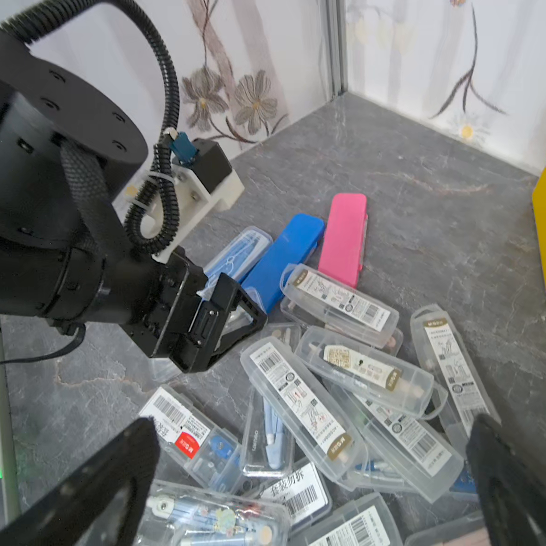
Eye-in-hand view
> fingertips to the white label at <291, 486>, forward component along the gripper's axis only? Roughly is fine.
10 cm.
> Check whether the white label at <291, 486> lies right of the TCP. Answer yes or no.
No.
